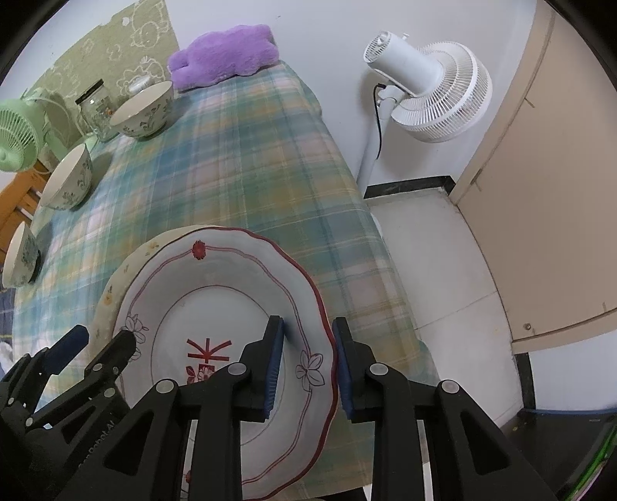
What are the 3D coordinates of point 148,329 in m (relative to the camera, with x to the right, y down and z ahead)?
(-0.103, 0.043, 0.126)

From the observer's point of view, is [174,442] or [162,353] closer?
[174,442]

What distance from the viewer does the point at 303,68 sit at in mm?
445

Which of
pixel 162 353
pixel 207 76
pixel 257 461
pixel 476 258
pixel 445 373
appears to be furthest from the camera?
pixel 476 258

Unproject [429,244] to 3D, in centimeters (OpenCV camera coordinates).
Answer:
(56.5, -8.6, 98.8)

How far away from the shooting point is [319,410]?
9.1 cm

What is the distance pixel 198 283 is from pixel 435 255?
106.2 centimetres

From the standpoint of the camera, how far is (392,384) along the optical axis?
6.8 centimetres

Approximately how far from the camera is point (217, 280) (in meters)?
0.132

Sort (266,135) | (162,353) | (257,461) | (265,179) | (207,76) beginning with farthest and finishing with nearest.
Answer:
1. (207,76)
2. (266,135)
3. (265,179)
4. (162,353)
5. (257,461)

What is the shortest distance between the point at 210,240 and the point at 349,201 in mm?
142

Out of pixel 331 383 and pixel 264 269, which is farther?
pixel 264 269

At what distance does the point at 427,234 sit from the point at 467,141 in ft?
1.603

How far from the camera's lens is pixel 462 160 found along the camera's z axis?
2.852 feet

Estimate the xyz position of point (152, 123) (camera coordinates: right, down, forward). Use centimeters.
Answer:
(-23.7, -21.6, 26.1)

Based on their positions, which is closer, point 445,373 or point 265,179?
point 265,179

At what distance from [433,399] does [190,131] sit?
1.303ft

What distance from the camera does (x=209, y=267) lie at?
5.09 inches

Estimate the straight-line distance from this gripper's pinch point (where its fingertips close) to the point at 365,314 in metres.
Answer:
0.068

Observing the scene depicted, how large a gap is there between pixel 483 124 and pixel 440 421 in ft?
3.554

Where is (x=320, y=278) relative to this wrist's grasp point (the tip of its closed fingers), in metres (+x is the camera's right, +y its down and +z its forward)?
(0.010, -0.025, 0.064)

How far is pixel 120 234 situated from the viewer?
224 millimetres

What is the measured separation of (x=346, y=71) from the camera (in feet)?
1.542

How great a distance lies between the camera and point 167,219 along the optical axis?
0.740 ft

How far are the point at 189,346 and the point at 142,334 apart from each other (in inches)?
1.46

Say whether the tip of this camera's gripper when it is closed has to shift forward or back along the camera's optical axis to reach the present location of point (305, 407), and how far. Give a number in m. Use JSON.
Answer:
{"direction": "back", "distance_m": 0.032}

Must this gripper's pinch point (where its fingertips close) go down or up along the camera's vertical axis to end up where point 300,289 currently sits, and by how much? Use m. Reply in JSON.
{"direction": "up", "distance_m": 0.025}
